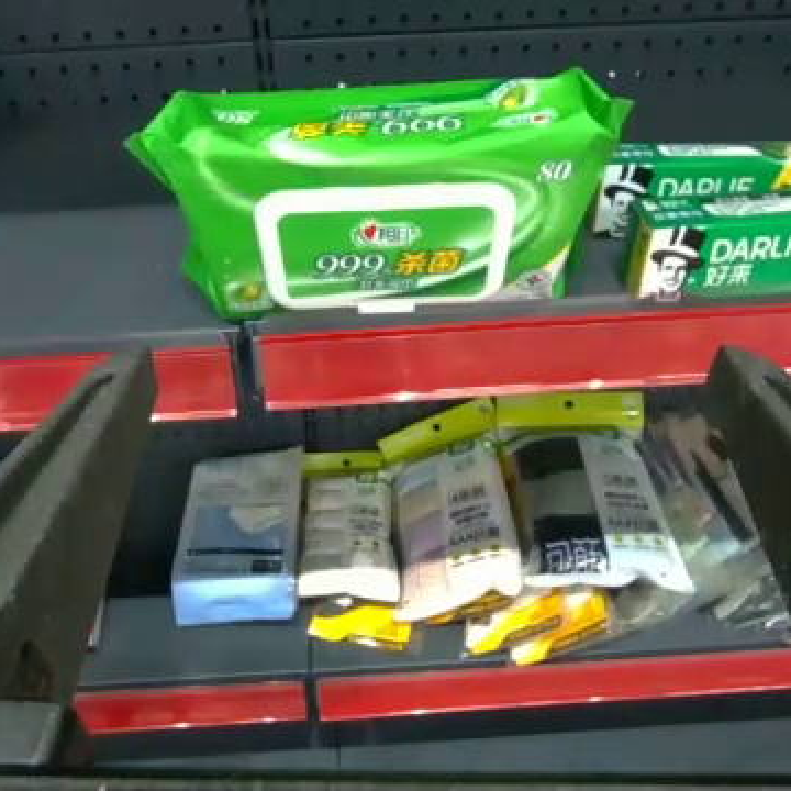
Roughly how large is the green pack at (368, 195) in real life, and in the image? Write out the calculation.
Real span: about 18.7 cm
Edges: (180, 207), (599, 182)
Span in pixels = sqrt((599 - 180)^2 + (207 - 182)^2) = 420 px
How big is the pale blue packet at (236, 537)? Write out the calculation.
Real span: about 17.8 cm
Edges: (232, 621), (240, 458)
Span in pixels = sqrt((240 - 232)^2 + (621 - 458)^2) = 163 px
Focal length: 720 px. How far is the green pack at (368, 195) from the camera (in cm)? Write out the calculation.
Depth = focal length * real span / span in pixels = 720 * 18.7 / 420 = 32.1 cm
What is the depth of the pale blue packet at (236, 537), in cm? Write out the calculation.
Depth = focal length * real span / span in pixels = 720 * 17.8 / 163 = 78.6 cm
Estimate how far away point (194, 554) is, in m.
0.720
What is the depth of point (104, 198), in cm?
50.2
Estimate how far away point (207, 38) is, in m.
0.565
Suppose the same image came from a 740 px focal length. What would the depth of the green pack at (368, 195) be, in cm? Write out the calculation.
Depth = focal length * real span / span in pixels = 740 * 18.7 / 420 = 32.9 cm
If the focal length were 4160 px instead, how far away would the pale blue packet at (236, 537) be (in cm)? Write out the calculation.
Depth = focal length * real span / span in pixels = 4160 * 17.8 / 163 = 454.3 cm
